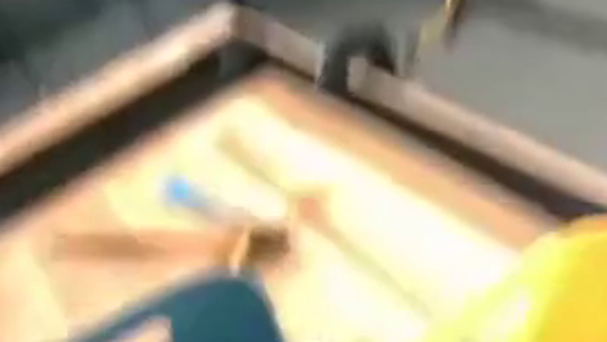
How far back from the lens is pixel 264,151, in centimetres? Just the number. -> 57.0
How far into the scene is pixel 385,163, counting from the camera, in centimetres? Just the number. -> 50.5
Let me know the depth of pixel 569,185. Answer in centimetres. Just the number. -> 41.3
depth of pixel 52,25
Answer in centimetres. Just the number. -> 345.7
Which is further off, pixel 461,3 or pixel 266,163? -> pixel 461,3
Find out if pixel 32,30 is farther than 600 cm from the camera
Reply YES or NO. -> NO
